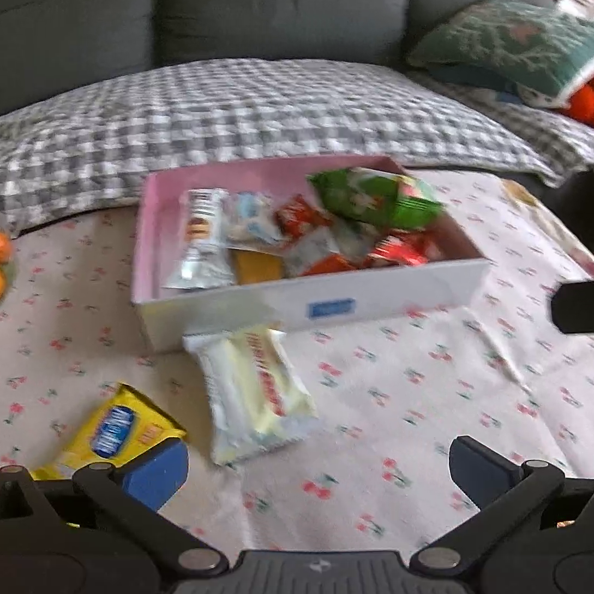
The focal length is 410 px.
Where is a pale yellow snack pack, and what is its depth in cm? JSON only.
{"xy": [256, 395], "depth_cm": 23.0}
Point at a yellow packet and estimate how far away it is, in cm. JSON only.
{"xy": [120, 427], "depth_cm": 20.2}
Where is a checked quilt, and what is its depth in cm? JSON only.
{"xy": [240, 117], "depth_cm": 39.9}
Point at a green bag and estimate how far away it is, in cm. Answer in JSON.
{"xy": [376, 195], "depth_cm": 28.4}
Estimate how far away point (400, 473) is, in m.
0.21
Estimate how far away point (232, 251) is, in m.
0.30
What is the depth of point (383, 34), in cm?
72.5
